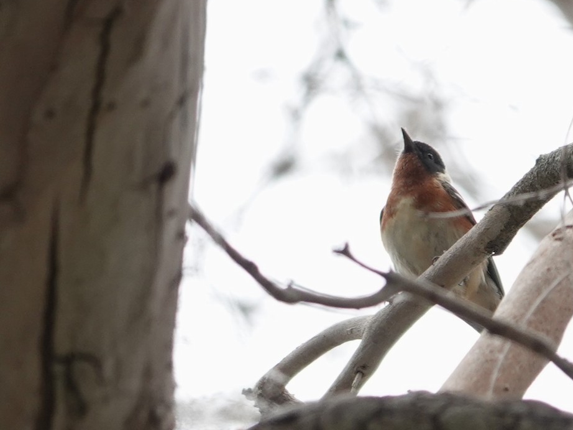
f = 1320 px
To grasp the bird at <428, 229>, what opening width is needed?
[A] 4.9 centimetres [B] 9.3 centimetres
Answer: A
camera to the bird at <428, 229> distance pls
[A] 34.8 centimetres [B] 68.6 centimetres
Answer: B
